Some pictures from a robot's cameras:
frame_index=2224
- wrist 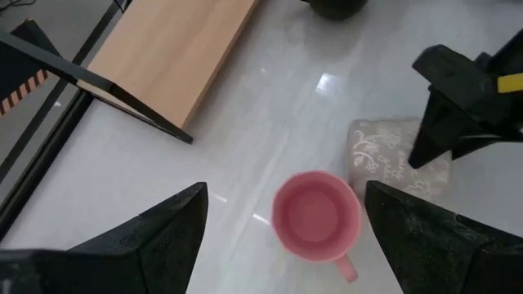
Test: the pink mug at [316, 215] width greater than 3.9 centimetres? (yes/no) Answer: Yes.
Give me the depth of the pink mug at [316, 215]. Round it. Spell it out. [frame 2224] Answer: Thirty-one centimetres.
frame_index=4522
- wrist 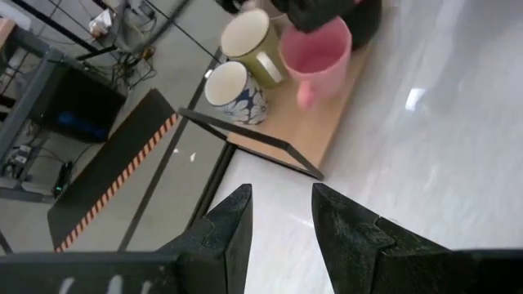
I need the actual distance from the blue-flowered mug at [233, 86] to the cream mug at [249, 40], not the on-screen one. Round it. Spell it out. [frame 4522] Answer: Eight centimetres.
